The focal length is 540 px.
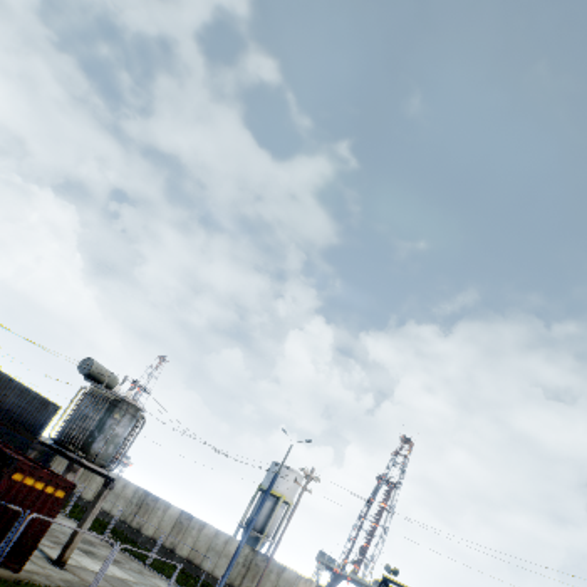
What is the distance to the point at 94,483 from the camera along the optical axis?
1766 inches

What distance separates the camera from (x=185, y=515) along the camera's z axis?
132 ft

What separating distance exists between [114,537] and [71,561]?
59.1 ft

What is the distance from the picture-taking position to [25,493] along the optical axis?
52.7 feet

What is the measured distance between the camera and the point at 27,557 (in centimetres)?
1644

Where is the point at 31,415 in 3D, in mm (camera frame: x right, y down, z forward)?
(-18149, 8825, 37466)

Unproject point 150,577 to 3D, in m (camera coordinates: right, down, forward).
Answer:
(-7.61, 15.43, 27.72)

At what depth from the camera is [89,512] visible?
807 inches

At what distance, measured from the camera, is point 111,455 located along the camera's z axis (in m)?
20.9

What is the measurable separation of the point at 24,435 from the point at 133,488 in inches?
404

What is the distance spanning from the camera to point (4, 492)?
15.5 metres

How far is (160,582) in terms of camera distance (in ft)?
91.1

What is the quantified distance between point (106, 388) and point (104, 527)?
71.6 feet

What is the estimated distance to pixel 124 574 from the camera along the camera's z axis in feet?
82.1

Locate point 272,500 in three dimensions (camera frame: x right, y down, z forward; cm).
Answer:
(-219, 2327, 5725)
